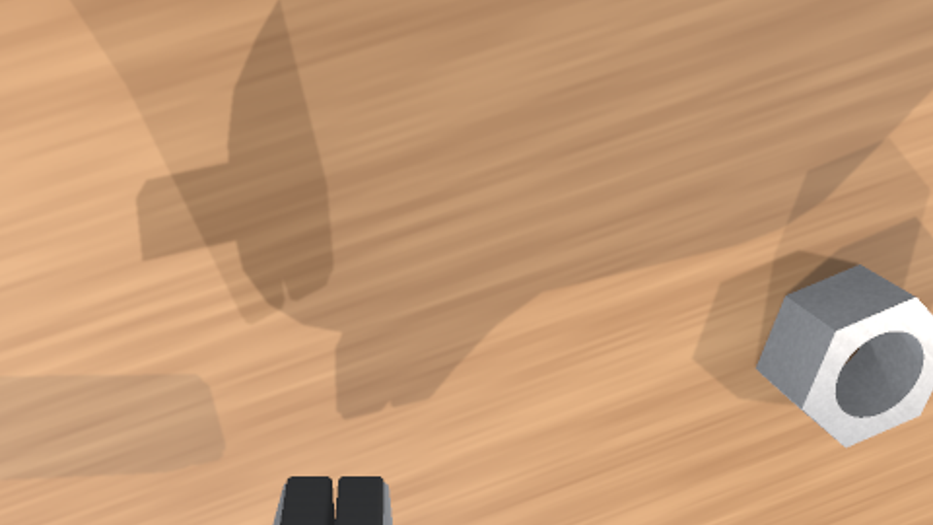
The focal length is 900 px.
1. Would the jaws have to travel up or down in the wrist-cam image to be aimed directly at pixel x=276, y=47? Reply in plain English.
In this camera frame, the fingers aim at pixel x=276, y=47 once they move up.
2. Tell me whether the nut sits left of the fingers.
No.
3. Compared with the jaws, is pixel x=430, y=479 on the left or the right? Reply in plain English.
Relative to the end effector, pixel x=430, y=479 falls on the right.
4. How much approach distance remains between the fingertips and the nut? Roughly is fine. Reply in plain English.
Moving straight along its axis, the tool tip reaches the level of the nut after 4 centimetres.
